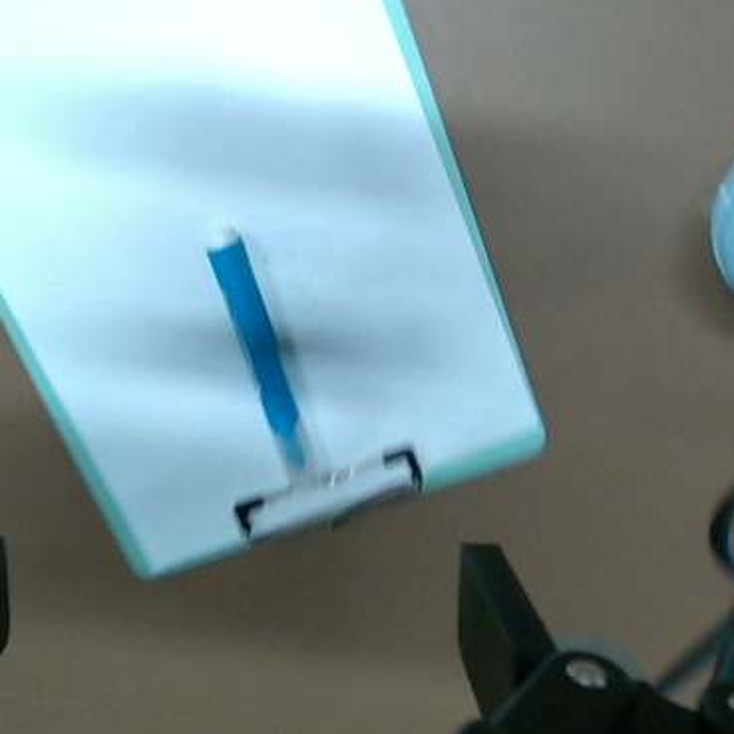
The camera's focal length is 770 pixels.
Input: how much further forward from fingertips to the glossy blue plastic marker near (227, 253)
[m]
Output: 0.187 metres
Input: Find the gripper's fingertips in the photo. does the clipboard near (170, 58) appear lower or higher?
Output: higher
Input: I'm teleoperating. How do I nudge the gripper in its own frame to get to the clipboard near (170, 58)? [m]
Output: left 0.039 metres / up 0.135 metres / forward 0.182 metres
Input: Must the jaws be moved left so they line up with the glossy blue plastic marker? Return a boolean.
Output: true
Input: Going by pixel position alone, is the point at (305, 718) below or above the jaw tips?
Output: below
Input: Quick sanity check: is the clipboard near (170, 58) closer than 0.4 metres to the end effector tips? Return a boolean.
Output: true
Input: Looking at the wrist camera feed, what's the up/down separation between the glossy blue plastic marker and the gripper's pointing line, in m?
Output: up 0.051 metres
